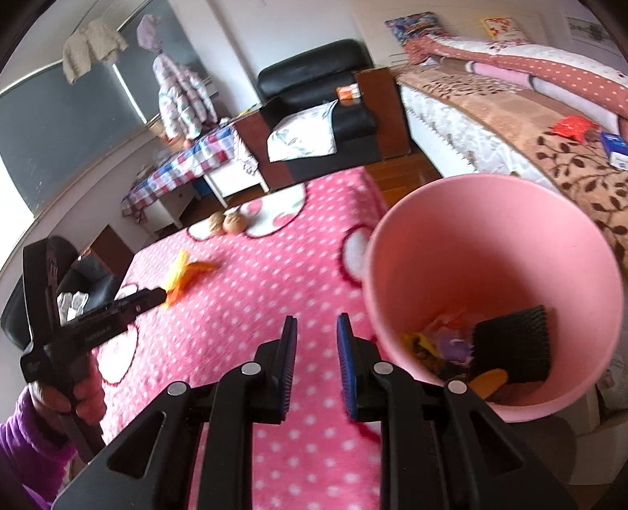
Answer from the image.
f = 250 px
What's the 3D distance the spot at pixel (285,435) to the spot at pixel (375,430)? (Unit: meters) 0.06 m.
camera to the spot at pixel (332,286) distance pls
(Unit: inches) 8 in.
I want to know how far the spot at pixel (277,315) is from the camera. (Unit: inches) 9 in.
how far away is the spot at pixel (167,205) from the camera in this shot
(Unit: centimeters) 176 cm.
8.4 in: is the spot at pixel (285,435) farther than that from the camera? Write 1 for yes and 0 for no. 0
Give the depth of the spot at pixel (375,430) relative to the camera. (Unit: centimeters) 12 cm.
